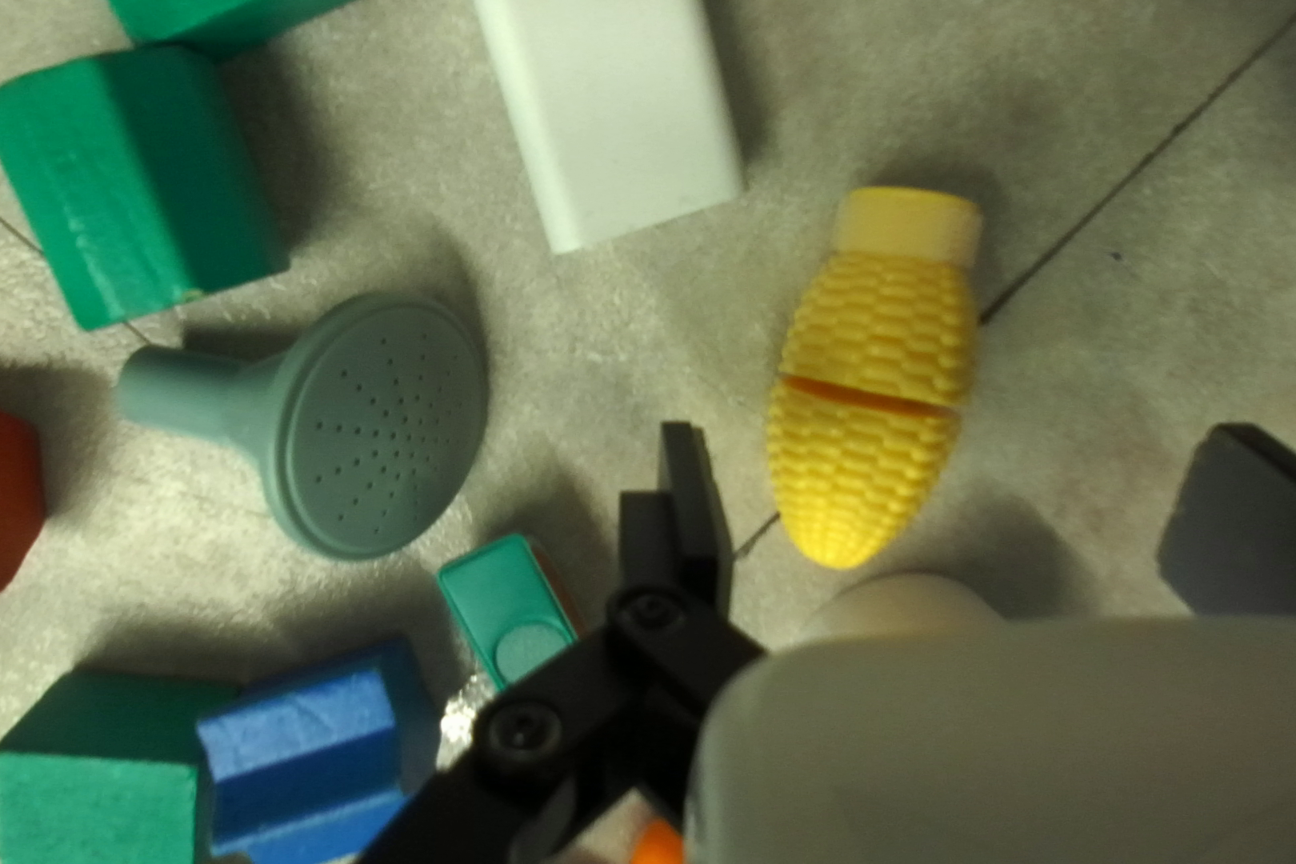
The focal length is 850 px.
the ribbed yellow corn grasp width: 4 cm
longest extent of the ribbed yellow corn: 8 cm
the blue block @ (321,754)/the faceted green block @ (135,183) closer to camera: the faceted green block
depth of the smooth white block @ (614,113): 16 cm
